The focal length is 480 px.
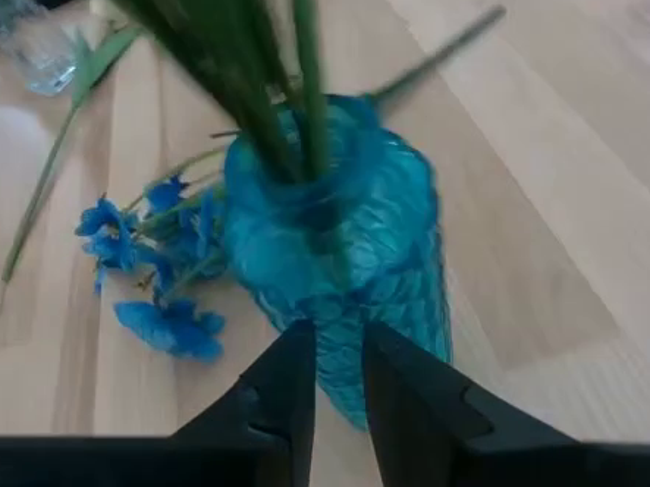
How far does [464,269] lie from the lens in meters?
0.222

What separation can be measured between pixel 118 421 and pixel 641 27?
13.95 inches

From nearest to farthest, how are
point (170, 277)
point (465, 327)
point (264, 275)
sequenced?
point (264, 275)
point (465, 327)
point (170, 277)

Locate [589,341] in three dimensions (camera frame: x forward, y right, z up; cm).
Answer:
(19.1, 10.4, -3.8)

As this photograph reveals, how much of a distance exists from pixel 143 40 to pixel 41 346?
0.305 meters

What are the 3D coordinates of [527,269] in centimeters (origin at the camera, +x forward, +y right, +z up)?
(21.4, 8.9, -1.1)

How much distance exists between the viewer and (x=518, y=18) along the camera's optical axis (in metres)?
0.313

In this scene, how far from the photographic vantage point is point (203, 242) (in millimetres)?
220

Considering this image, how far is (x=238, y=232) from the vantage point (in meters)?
0.110

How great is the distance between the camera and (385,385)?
0.278 feet

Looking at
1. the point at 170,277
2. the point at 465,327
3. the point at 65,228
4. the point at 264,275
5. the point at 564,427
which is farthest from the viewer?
the point at 65,228

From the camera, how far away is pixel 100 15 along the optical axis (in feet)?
1.451

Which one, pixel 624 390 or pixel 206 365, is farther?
pixel 206 365

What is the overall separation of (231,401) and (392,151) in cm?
6.9

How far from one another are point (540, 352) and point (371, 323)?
0.121 metres

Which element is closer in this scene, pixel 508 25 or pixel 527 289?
pixel 527 289

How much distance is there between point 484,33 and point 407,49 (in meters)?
0.049

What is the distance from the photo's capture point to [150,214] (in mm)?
241

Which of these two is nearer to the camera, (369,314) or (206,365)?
(369,314)

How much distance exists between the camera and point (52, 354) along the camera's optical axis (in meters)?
0.253

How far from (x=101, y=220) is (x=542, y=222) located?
0.197 meters

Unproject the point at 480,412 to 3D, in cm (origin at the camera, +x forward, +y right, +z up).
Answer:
(6.5, 2.1, -2.3)

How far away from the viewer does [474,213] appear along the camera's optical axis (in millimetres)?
238
